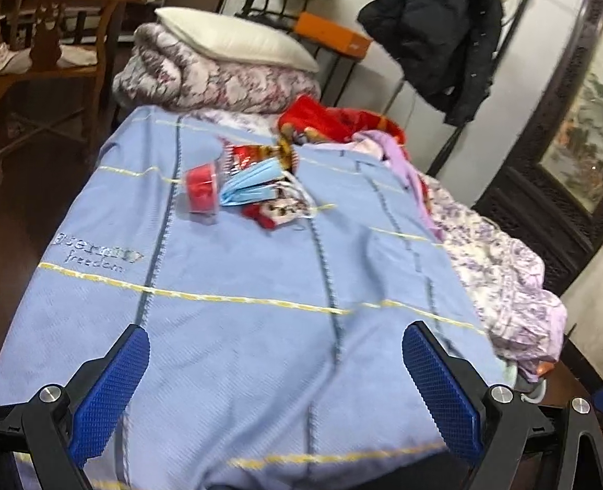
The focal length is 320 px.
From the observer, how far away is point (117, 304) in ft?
0.70

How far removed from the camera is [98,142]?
1.13 meters

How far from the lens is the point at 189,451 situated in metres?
0.16

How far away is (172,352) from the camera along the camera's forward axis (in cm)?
20.6

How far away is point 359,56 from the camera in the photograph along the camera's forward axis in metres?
1.42

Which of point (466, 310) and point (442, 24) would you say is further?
point (442, 24)

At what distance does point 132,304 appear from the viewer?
0.22m

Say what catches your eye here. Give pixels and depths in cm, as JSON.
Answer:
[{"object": "red cup", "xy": [203, 188], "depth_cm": 29.9}, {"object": "blue cloth", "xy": [255, 269], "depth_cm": 29.9}, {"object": "blue mask", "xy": [247, 190], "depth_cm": 33.5}]

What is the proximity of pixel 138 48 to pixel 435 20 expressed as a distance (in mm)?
1094

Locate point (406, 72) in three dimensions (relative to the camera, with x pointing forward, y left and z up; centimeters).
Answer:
(94.4, -36.8, 58.1)

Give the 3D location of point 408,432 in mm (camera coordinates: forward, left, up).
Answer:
(226, -92, -157)

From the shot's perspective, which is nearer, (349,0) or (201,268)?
(201,268)

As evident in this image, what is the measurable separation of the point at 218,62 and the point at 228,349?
1030 mm

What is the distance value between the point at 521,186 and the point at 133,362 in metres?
1.47

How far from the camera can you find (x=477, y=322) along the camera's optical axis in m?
0.38

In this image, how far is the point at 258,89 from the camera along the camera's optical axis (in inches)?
43.53

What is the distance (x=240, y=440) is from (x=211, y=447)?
20mm

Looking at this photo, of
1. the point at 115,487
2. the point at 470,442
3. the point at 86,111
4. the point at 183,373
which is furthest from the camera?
the point at 86,111
